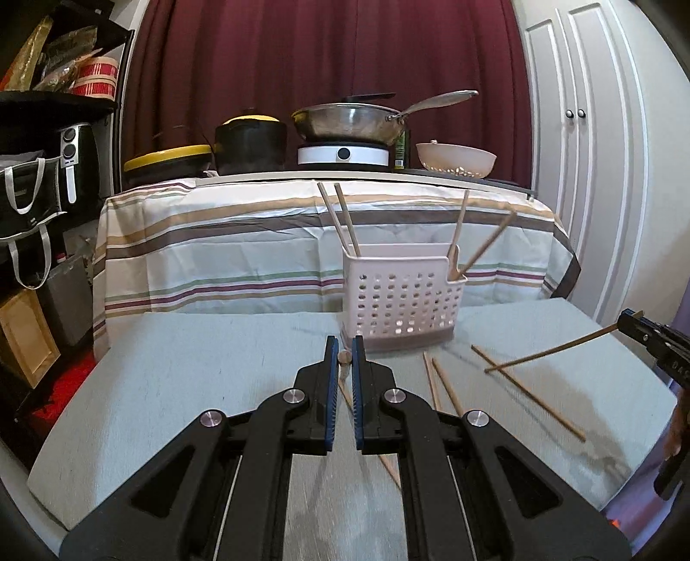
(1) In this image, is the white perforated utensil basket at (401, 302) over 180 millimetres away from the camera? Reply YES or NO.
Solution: YES
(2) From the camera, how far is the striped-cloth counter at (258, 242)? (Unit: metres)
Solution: 0.522 metres
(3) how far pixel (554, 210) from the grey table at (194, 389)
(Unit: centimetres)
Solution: 129.8 centimetres
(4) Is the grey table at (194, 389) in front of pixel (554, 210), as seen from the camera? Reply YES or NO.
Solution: YES
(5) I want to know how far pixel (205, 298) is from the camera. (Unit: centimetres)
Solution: 55.7 centimetres
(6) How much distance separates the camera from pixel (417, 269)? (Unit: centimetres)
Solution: 33.8 centimetres
